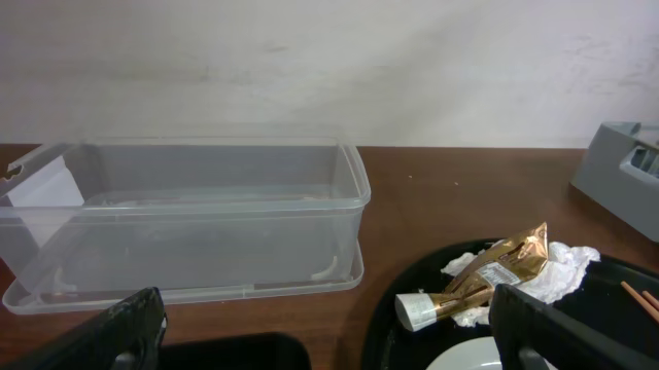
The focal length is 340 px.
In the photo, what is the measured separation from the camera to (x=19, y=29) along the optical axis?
1.653 ft

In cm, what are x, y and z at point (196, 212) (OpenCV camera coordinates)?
(-10.3, 2.0, 25.8)

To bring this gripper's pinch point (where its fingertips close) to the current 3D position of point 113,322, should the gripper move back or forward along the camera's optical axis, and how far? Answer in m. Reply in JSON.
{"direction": "back", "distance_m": 0.021}

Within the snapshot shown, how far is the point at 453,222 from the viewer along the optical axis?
1.421ft

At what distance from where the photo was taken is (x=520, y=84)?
0.606 m

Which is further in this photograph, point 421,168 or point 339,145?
point 421,168

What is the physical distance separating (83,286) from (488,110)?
658mm

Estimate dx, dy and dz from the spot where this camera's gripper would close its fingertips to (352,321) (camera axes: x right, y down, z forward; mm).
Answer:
(21, 85, 198)

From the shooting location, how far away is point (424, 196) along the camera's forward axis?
48.4cm

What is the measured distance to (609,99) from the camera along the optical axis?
0.633m

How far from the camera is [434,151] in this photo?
631 mm

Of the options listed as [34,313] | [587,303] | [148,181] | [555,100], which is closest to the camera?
[34,313]

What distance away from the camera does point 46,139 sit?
0.588m

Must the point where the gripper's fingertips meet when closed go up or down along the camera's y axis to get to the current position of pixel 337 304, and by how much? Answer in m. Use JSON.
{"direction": "down", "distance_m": 0.076}

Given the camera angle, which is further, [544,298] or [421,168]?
[421,168]

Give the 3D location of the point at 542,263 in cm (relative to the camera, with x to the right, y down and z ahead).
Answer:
(18.8, 6.9, 29.3)

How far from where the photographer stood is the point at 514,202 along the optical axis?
48.4 cm

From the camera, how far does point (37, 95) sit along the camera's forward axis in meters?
0.551

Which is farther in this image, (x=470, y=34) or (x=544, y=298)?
(x=470, y=34)

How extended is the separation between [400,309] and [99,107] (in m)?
0.591

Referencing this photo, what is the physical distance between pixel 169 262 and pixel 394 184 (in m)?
0.334

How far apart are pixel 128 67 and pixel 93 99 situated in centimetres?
8.8

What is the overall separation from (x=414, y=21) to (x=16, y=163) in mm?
545

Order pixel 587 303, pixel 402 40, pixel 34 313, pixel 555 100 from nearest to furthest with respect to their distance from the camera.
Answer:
pixel 34 313 → pixel 587 303 → pixel 402 40 → pixel 555 100

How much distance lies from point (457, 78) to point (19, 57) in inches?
28.34

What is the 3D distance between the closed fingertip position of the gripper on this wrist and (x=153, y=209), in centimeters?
20.9

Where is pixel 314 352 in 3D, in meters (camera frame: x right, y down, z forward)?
(-0.012, 0.133, 0.265)
